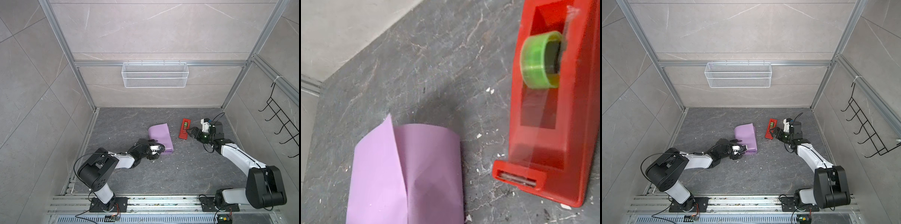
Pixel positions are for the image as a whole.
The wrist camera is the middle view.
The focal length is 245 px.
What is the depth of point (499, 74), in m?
0.29
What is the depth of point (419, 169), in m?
0.24
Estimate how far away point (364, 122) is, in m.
0.50
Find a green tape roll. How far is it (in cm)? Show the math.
Pixel: (540, 59)
Edges: (519, 57), (559, 61)
Size in the image = √((559 − 519)² + (61 − 57)²) = 40 px
Actual size ≈ 2.8 cm
Distance from the camera = focal length × actual size ÷ size in the image = 245 × 2.8 ÷ 40 = 17.1 cm
